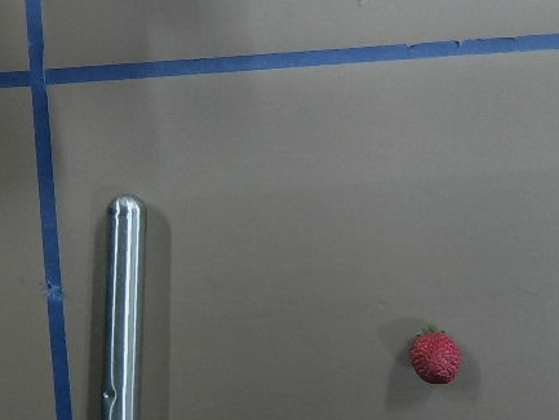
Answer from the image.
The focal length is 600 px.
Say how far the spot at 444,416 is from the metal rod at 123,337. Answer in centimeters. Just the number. 20.5
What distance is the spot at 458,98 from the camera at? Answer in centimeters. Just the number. 37.2
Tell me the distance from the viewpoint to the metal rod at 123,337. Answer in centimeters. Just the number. 36.6
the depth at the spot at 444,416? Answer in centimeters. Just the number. 38.1
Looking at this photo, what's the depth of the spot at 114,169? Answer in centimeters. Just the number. 38.0
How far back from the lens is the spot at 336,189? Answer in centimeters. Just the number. 37.7
